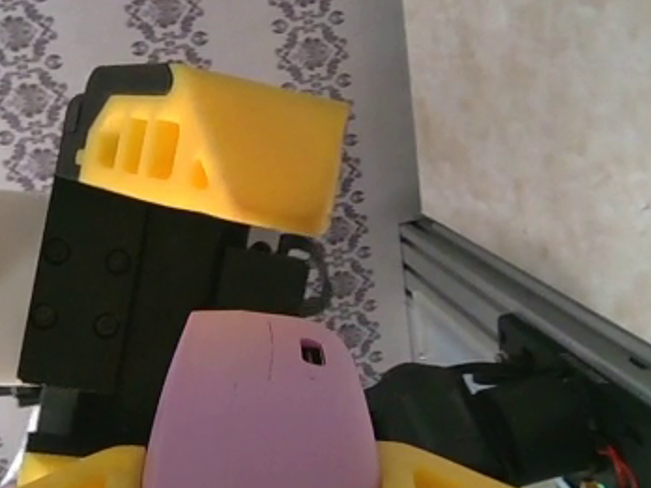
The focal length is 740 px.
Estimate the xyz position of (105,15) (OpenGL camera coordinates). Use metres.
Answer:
(-0.198, 0.206, -0.639)

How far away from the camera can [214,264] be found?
0.608ft

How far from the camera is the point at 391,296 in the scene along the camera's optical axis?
0.790 m

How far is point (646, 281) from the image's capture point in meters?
0.409

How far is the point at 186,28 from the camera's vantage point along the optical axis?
26.06 inches

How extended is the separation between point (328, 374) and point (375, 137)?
0.658 m

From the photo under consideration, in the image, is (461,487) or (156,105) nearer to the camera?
(461,487)

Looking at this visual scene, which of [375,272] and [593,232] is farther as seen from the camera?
[375,272]

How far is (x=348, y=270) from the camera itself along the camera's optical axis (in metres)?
0.769

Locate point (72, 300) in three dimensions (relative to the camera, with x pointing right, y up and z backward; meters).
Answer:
(-0.062, -0.014, -0.175)

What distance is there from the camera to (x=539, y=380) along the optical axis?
0.482m

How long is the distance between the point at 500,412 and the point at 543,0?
247 millimetres

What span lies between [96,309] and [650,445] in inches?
13.80

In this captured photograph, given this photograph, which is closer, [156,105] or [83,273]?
[156,105]

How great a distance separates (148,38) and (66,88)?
88mm

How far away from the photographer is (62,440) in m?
0.181

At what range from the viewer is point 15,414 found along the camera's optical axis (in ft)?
2.363

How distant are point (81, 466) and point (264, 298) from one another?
106 millimetres

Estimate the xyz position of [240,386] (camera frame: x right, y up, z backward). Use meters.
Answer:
(-0.010, -0.017, -0.088)

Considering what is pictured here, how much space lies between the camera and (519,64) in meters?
0.484

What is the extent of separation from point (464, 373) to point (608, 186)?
0.526 feet

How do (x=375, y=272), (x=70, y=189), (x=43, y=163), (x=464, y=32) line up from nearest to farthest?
1. (x=70, y=189)
2. (x=464, y=32)
3. (x=43, y=163)
4. (x=375, y=272)

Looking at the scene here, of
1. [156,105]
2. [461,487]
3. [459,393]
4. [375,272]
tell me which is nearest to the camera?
[461,487]
